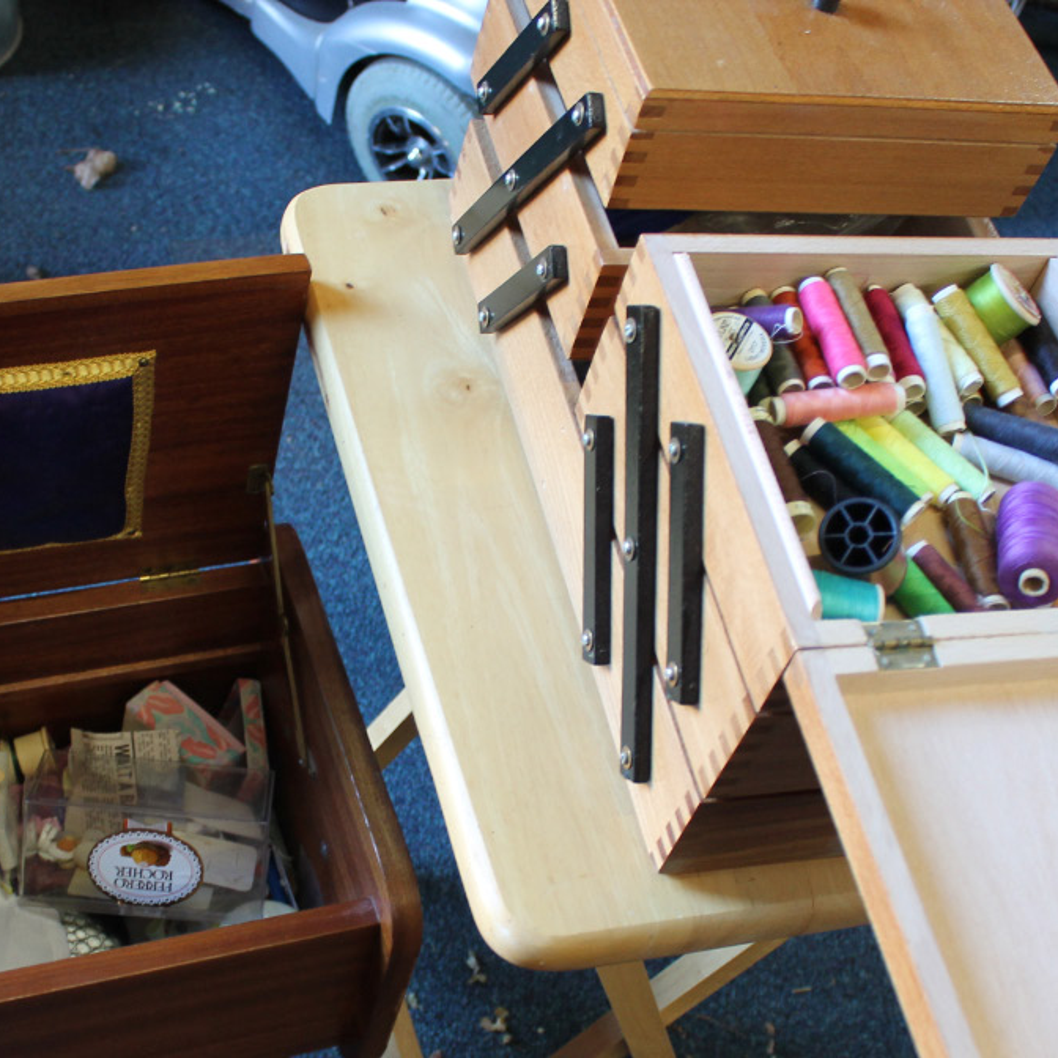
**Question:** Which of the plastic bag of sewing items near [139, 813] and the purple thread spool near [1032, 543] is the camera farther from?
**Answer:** plastic bag of sewing items

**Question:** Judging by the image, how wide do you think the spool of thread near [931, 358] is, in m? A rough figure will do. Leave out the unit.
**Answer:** 0.02

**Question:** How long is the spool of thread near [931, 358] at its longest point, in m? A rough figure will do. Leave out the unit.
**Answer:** 0.07

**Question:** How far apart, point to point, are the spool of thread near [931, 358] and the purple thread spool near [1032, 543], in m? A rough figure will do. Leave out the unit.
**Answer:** 0.11

